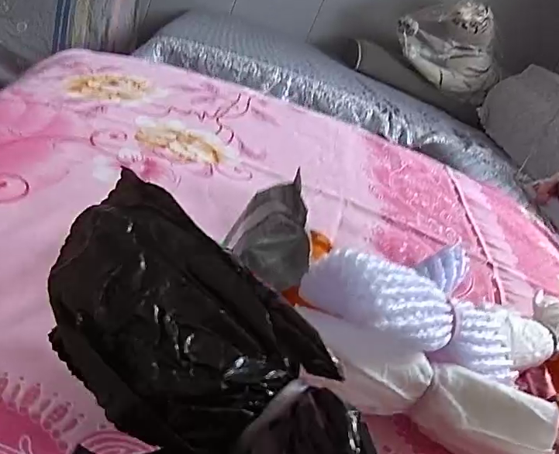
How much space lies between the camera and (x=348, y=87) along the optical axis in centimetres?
159.1

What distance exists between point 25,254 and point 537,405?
28.5 centimetres

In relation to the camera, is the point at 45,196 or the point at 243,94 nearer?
the point at 45,196

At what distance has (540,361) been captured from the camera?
29.8 cm

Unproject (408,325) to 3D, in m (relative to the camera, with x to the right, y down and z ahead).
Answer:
(0.056, 0.041, 0.197)

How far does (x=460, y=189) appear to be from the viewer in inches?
22.88

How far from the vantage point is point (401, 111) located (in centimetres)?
163.9

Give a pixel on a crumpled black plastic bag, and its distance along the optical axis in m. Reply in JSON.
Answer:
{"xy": [203, 356], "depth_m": 0.104}

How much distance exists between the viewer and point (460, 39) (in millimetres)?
2053

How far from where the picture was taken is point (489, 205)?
577 mm

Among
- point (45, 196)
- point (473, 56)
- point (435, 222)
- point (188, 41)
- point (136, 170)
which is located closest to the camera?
point (45, 196)

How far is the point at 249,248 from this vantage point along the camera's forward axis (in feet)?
0.82

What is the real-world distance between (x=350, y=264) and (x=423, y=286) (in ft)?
0.14

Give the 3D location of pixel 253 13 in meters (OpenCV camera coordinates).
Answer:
(-0.124, -1.070, 2.202)

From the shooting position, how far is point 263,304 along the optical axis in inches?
4.54

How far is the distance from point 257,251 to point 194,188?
0.13 metres

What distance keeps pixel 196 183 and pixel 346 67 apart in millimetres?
1844

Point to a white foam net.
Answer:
(398, 303)

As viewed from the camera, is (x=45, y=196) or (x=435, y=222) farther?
(x=435, y=222)
